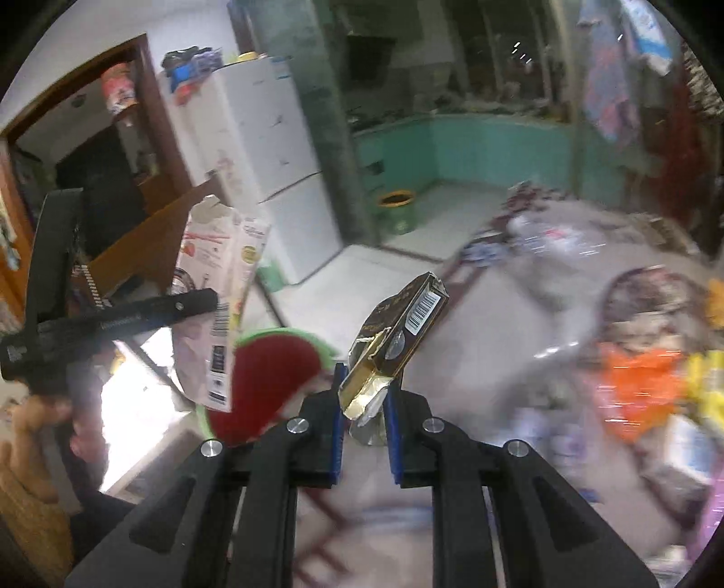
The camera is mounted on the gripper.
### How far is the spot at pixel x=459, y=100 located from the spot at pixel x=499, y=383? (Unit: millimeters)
3279 mm

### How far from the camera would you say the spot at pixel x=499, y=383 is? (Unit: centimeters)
24.3 cm

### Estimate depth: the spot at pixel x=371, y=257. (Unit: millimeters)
1875 mm

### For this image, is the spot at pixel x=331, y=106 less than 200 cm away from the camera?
Yep

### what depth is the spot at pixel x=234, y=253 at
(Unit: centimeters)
20.0 cm

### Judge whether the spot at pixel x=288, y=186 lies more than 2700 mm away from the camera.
Nope

